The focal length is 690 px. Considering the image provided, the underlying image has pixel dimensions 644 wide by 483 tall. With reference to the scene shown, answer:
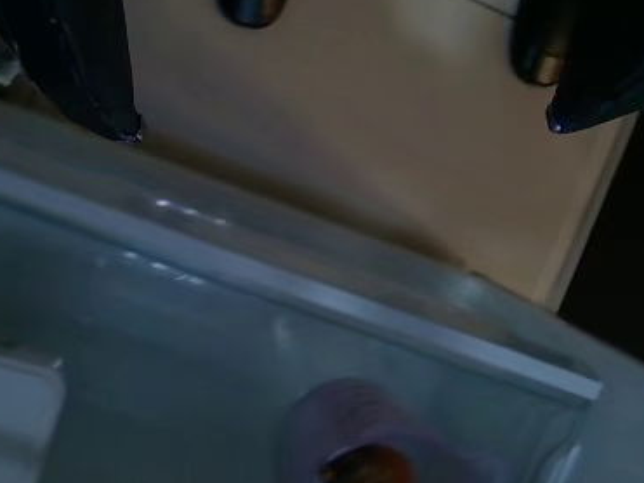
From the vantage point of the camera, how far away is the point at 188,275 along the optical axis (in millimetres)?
392

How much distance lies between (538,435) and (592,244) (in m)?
0.351

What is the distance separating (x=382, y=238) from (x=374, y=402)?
351mm

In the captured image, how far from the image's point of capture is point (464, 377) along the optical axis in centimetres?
43.3

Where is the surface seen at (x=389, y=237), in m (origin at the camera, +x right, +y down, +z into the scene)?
(0.068, -0.004, 0.716)

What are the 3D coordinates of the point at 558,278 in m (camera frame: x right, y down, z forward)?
(0.251, 0.040, 0.753)

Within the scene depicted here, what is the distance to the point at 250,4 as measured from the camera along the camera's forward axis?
0.623 metres

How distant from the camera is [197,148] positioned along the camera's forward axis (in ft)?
2.154

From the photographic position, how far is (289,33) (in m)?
0.657

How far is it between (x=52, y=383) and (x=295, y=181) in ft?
1.258

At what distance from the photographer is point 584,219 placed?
75.6 cm

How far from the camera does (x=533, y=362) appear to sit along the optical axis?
425 millimetres

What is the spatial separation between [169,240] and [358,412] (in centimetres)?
13.5

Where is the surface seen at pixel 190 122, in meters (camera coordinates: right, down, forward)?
(-0.127, -0.114, 0.651)

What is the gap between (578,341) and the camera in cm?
49.5

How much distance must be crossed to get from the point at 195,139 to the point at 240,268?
30.8cm

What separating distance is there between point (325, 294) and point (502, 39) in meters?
0.425

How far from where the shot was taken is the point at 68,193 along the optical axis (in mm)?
359
